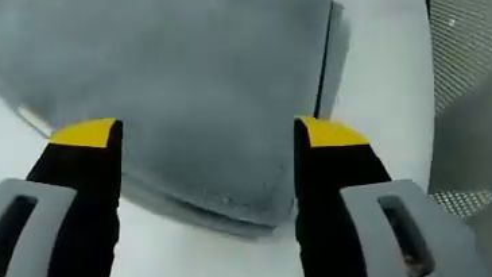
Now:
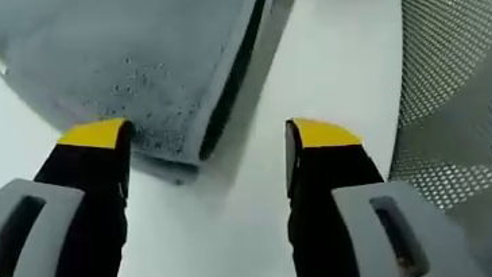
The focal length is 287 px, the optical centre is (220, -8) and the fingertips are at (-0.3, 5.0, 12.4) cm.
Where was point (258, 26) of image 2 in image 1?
[321, 93]
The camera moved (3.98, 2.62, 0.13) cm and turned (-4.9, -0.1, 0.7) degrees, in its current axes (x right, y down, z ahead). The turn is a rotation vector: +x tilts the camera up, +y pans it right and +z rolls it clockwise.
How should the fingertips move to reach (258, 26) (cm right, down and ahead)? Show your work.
In image 1: (321, 93)
Lens distortion: too large to triangulate
Depth by eye ≈ 16.4 cm
Right of the camera = (x - centre x) × depth / focal length = (258 - 220) × 16.4 / 287 = 2.2 cm
Down from the camera = (y - centre y) × depth / focal length = (26 - (-8)) × 16.4 / 287 = 1.9 cm
From the fingertips = (right, down, depth) - fingertips = (2.2, 1.9, 16.4) - (-0.3, 5.0, 12.4) = (2.5, -3.1, 4.0) cm
Would closing now pinch that exact spot? no
